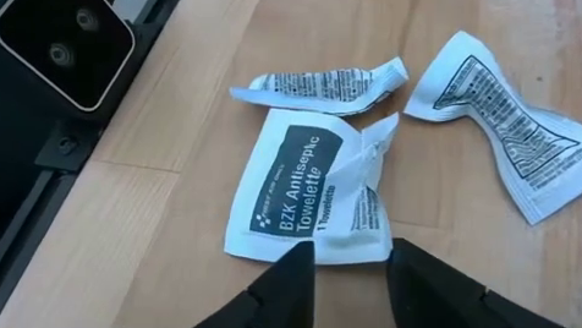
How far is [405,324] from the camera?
0.283 ft

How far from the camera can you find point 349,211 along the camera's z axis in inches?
4.25

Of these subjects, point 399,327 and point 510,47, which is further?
point 510,47

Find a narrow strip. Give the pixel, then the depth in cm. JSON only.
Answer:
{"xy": [322, 85], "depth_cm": 14.0}

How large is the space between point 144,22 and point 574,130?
0.591 feet

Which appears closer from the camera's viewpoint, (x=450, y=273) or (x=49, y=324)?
(x=450, y=273)

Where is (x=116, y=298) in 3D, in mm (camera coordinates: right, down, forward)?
(-55, 43, 127)

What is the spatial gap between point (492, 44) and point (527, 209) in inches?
2.56

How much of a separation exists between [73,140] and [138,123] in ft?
0.088

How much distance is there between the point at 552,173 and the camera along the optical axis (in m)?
0.105

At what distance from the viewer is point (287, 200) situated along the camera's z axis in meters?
0.117

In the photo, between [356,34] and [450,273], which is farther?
[356,34]

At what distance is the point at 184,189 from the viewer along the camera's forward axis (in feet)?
0.465

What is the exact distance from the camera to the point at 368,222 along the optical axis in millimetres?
104

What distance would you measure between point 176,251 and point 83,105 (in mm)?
70

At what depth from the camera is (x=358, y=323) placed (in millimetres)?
104

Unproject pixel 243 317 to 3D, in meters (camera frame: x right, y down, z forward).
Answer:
(-0.007, 0.025, 0.063)

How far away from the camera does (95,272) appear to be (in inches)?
5.28

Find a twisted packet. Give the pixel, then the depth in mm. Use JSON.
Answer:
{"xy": [515, 119], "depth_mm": 115}
